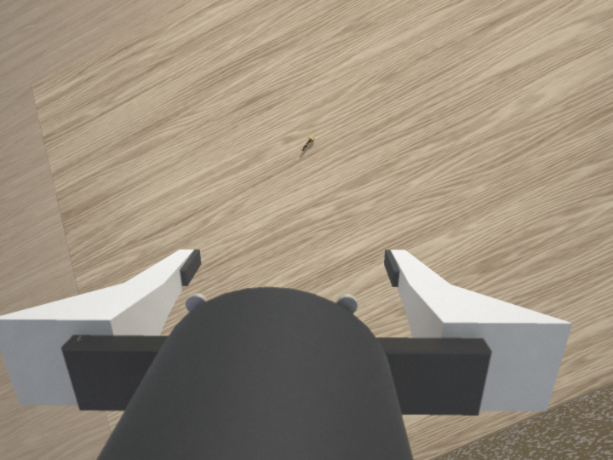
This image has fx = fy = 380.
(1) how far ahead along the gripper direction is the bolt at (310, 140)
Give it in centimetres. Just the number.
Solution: 24.6
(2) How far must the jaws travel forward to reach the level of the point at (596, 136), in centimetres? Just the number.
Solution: 20.2
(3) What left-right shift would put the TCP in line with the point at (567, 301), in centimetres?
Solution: right: 21.5
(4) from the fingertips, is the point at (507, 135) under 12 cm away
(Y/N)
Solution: N.
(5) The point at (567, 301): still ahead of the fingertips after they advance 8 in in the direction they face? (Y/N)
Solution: N.
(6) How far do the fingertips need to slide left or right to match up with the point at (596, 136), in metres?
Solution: right: 0.258
